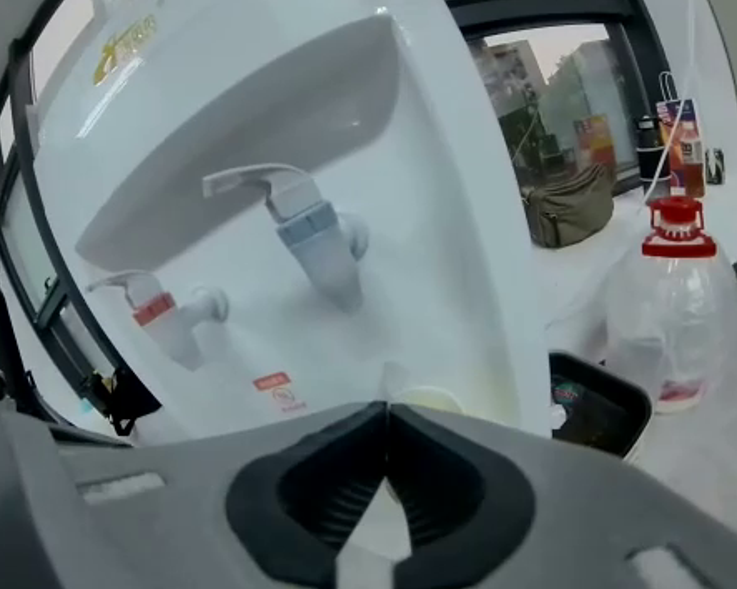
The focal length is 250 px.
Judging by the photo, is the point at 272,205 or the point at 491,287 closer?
the point at 272,205

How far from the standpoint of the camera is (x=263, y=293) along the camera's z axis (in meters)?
0.16

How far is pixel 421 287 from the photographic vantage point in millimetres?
147

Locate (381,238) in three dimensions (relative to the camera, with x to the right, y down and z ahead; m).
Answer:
(0.007, -0.031, 0.138)

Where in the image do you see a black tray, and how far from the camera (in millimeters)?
(603, 401), 375 millimeters

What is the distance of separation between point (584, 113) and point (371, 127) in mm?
1170

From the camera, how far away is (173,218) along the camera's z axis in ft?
0.42

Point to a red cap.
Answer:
(676, 213)

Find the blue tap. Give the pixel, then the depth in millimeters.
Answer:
(311, 235), 97 millimeters

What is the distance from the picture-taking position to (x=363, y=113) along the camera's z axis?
100mm

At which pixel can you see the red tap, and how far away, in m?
(162,305), 0.123 m

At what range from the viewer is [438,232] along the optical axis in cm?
12.7

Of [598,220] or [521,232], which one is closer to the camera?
[521,232]

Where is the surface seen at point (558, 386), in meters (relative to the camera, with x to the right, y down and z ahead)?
(0.412, 0.208, 0.456)

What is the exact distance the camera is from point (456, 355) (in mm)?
164

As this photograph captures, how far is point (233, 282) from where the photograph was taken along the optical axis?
0.524ft

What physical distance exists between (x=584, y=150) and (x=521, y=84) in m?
0.39

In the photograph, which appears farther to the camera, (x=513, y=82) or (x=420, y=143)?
(x=513, y=82)

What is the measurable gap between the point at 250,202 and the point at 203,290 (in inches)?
3.02

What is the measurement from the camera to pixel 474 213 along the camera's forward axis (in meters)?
0.11

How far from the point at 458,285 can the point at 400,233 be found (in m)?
0.04
